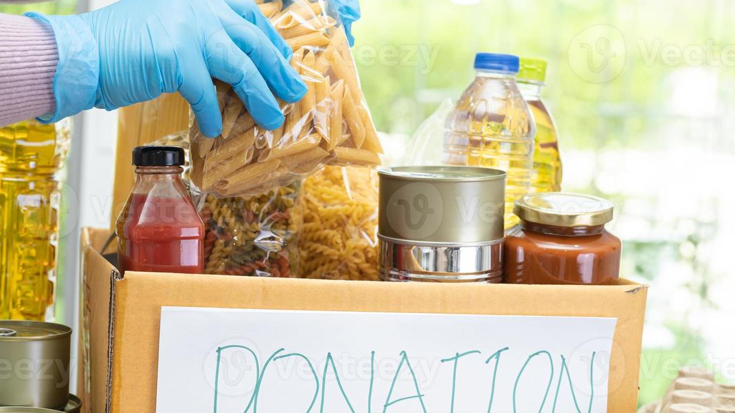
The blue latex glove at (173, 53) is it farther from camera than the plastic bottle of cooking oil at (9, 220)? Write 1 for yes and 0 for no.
0
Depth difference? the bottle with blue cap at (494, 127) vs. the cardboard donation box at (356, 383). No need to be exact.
13 cm
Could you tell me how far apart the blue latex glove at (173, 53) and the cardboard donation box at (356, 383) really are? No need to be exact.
24 cm
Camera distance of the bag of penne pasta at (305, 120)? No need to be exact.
86 cm
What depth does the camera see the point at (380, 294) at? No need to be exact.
82 cm
